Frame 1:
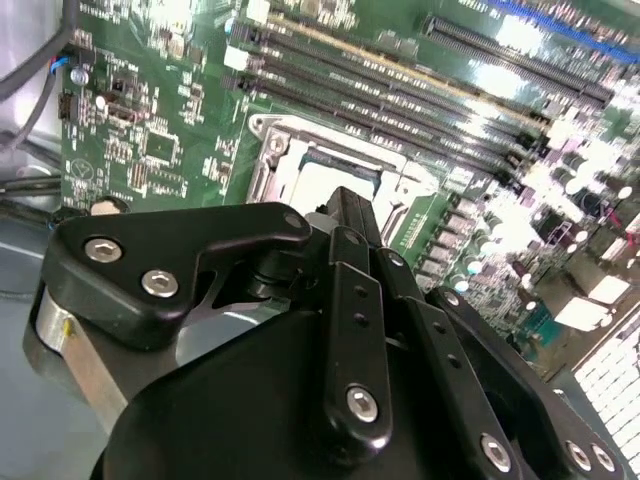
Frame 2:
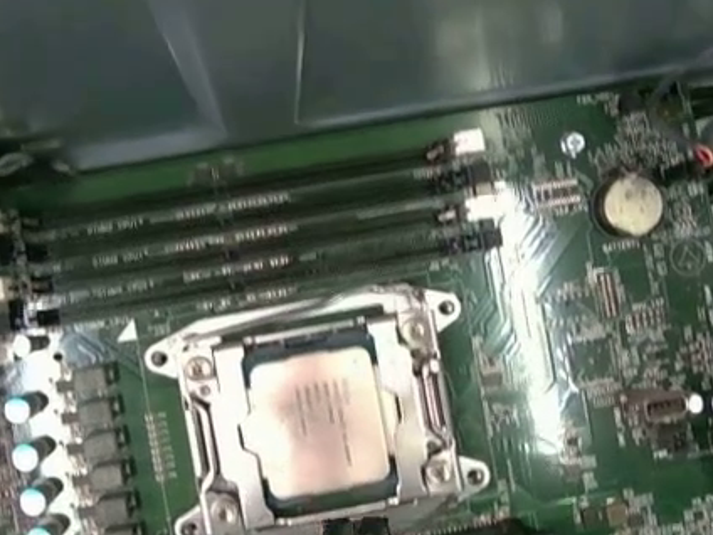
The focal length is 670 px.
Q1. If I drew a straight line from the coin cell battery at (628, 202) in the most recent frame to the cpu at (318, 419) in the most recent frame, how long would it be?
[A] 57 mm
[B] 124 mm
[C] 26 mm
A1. B

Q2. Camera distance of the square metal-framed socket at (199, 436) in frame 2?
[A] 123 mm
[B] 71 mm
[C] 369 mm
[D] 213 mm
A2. D

